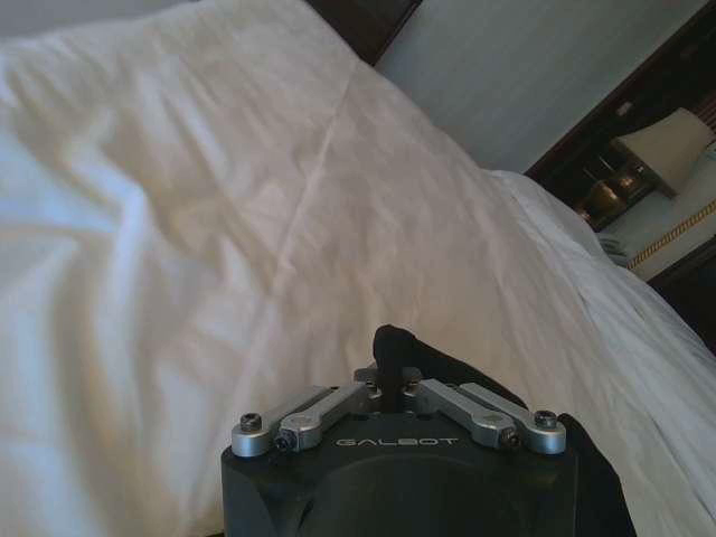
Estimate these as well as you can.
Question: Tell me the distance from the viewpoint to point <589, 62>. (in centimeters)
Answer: 313.9 cm

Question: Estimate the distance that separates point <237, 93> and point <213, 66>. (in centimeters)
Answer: 5.9 cm

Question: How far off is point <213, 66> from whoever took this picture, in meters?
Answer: 0.582 m

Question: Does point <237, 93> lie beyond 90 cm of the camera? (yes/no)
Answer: No

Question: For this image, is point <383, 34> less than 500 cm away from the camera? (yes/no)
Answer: Yes

